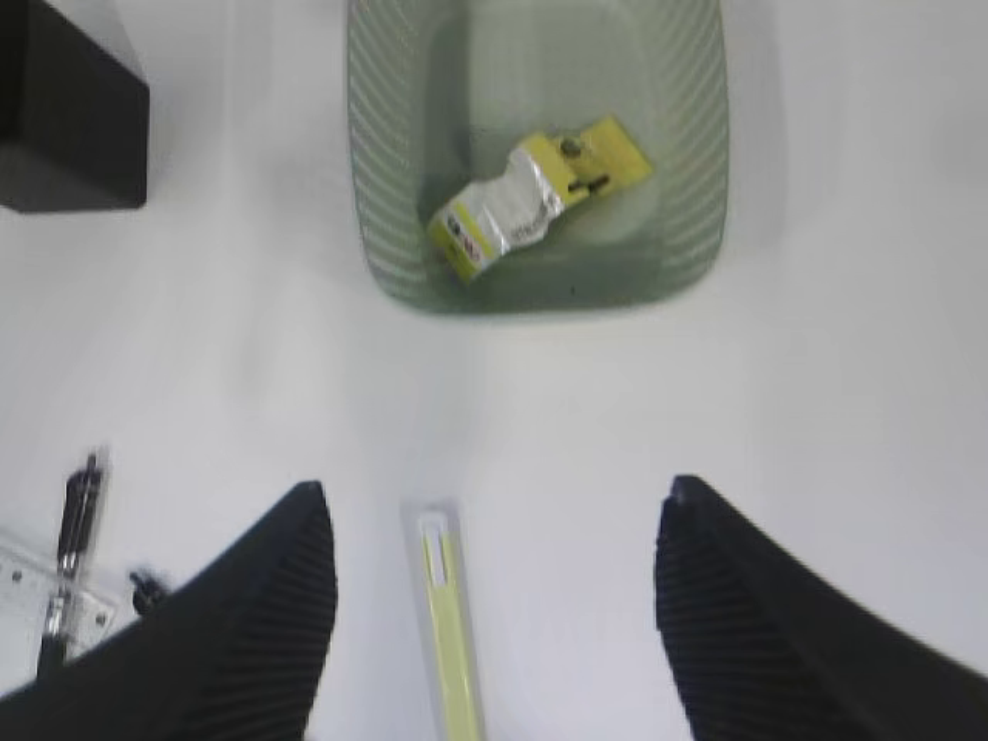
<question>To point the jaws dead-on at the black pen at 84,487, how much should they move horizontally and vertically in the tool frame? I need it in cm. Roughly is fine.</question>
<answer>You'd move 20 cm left and 16 cm down.</answer>
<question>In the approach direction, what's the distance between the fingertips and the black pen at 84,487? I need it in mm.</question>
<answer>The black pen at 84,487 is 230 mm ahead.</answer>
